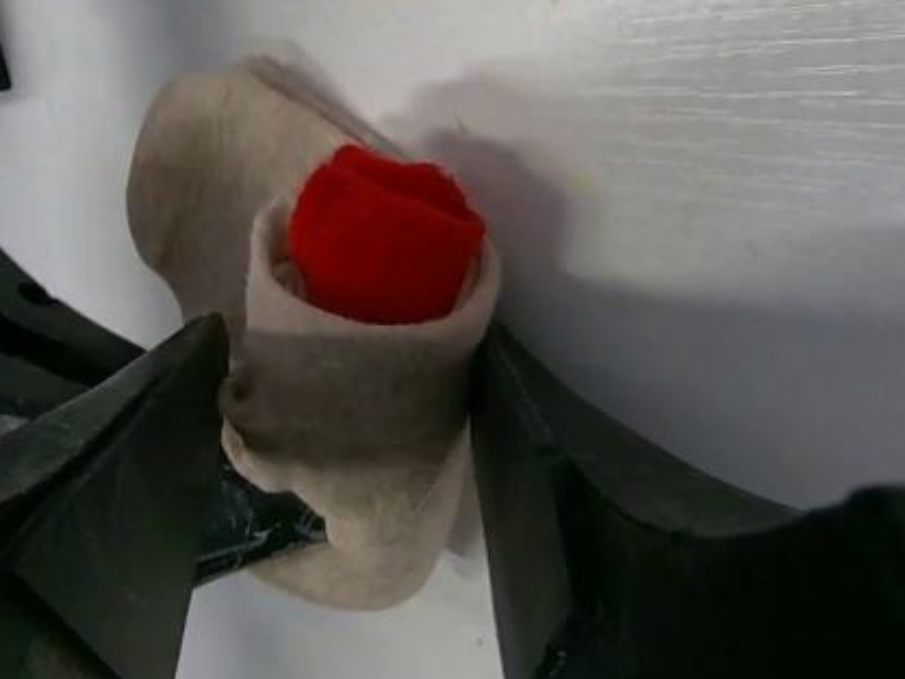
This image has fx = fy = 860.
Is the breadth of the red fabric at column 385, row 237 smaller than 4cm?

Yep

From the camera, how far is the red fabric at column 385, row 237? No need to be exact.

Estimated at 13cm.

